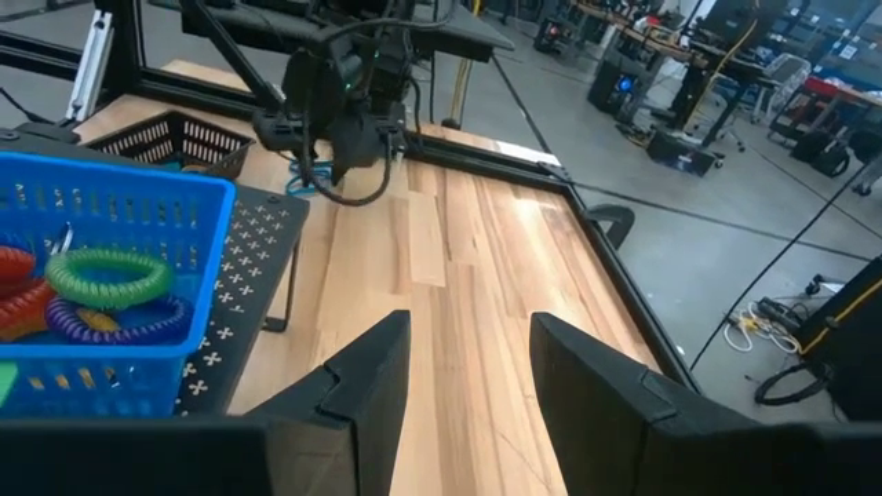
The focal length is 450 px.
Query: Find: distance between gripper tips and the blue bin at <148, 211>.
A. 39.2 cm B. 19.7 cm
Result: B
